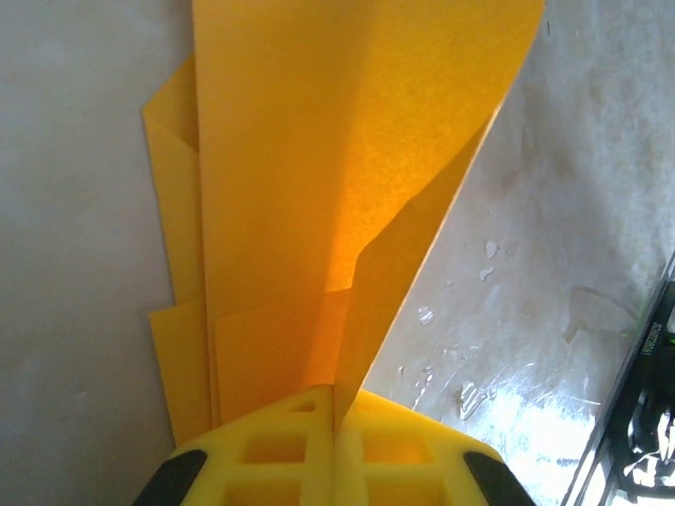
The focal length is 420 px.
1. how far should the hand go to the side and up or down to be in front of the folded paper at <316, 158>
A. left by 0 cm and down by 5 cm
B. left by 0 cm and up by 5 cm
B
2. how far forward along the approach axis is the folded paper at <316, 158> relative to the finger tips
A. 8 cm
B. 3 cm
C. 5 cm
B
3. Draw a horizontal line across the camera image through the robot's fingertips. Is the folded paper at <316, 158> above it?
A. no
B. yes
B
